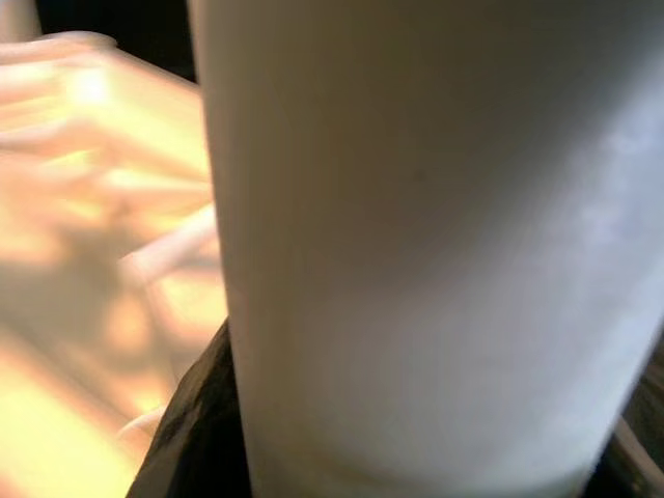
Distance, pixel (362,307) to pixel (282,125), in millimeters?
Roughly 19 mm in a straight line.
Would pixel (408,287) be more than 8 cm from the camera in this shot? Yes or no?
no
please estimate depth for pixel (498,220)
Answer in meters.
Around 0.040 m.
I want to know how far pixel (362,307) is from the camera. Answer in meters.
Its depth is about 0.041 m.
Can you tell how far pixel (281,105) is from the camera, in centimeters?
Maybe 3.8 cm.
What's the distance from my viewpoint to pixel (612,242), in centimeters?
Close to 3.9 cm.
